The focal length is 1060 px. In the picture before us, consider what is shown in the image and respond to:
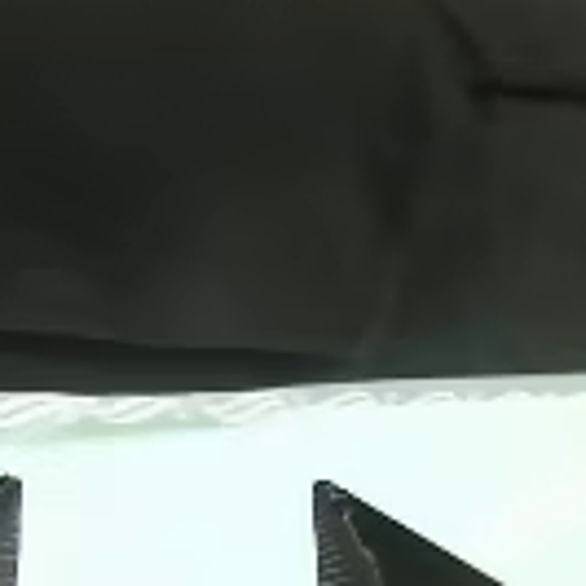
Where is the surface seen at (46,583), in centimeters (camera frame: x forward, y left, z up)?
(27.8, 6.6, -7.9)

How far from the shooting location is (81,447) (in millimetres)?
282

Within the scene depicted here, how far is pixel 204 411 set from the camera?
11.91 inches

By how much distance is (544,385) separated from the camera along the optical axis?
0.38 m

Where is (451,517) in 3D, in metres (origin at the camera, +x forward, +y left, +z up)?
(0.359, -0.053, -0.076)

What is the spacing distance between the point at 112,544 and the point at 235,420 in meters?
0.05

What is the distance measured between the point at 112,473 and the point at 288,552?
67mm

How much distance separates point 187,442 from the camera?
0.30m

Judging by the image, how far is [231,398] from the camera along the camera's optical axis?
0.31 metres

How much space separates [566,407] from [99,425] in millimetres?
180

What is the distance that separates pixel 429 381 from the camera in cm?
34.8

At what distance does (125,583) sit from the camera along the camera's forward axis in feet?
0.96

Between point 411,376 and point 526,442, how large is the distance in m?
0.06

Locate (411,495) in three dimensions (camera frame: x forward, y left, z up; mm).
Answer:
(348, -39, -66)

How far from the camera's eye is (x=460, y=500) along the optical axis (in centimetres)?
36.1

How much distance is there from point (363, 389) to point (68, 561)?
0.11m

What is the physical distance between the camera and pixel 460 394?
1.170ft
